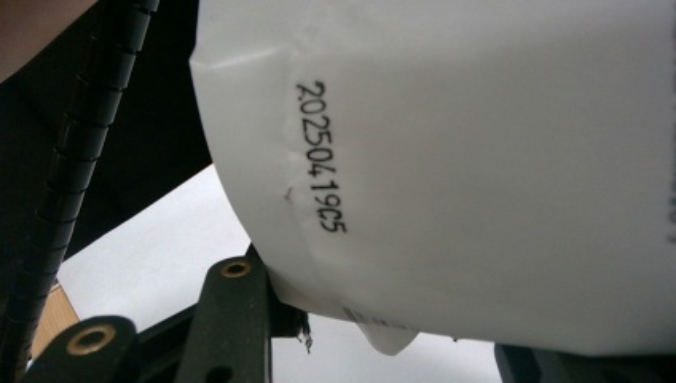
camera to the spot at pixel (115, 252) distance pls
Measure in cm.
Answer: 34.6 centimeters
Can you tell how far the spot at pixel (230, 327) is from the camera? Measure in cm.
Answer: 6.1 centimeters
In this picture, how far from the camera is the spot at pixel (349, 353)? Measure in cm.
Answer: 19.4 centimeters
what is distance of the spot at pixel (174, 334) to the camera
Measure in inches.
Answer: 2.7 inches
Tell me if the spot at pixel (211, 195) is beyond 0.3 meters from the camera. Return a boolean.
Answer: true
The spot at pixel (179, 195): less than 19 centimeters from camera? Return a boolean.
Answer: false
